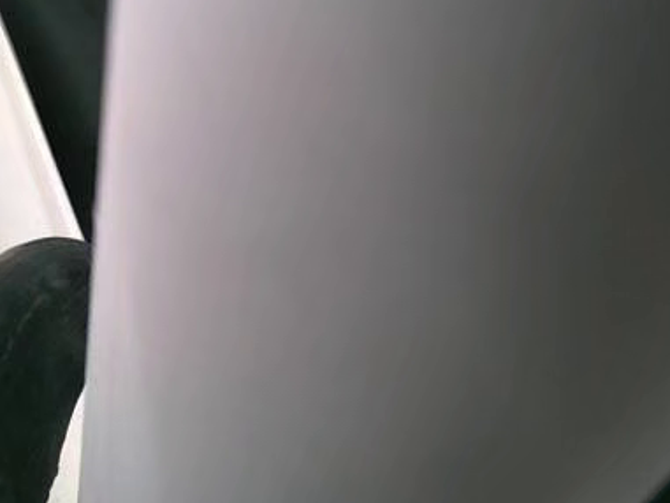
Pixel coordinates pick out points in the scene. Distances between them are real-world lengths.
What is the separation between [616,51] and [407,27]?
0.013 m

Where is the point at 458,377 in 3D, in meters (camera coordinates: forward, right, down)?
(0.059, 0.010, 0.010)

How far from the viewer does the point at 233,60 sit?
0.164 feet

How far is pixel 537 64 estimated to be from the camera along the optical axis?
4.5cm

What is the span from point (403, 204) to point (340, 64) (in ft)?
0.036

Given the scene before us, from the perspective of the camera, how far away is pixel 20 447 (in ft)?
0.208

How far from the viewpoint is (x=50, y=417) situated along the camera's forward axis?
0.068 meters

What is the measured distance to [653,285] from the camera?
0.058m

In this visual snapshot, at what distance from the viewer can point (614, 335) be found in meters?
0.060

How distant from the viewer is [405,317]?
55mm

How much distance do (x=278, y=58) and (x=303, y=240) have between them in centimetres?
1.4

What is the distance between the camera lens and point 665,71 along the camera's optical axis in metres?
0.047

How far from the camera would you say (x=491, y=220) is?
5.1cm

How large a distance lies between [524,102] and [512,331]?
0.019m

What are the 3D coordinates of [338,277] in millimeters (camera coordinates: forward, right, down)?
(54, 0, 2)

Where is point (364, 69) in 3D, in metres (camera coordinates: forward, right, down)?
(0.046, 0.002, -0.012)
